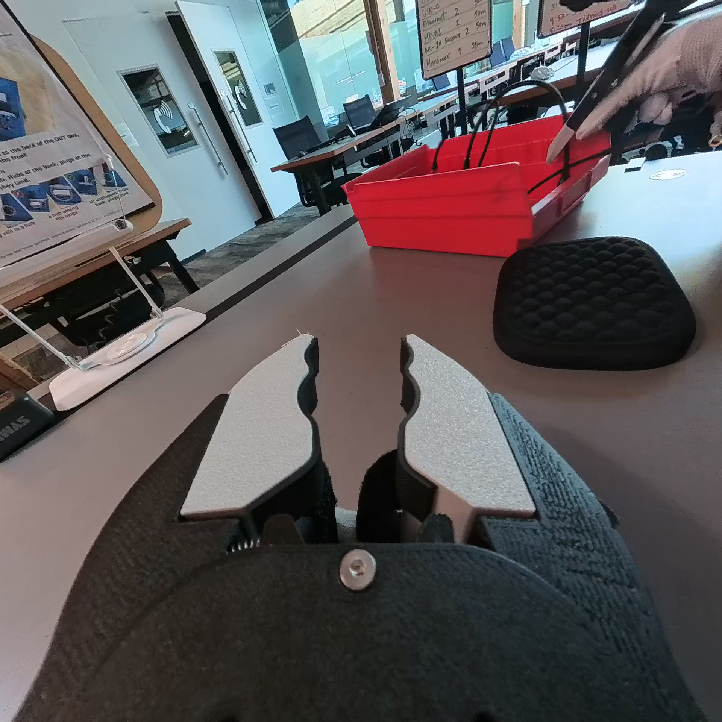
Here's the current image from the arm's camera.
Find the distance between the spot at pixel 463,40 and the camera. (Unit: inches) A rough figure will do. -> 43 inches
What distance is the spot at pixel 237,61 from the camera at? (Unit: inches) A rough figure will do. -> 161 inches
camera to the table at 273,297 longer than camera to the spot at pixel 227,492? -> Yes
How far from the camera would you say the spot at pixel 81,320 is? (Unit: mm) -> 1523 millimeters
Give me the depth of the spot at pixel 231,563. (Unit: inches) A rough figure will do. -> 2 inches
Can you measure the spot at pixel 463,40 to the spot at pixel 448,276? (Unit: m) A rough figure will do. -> 1.30 meters
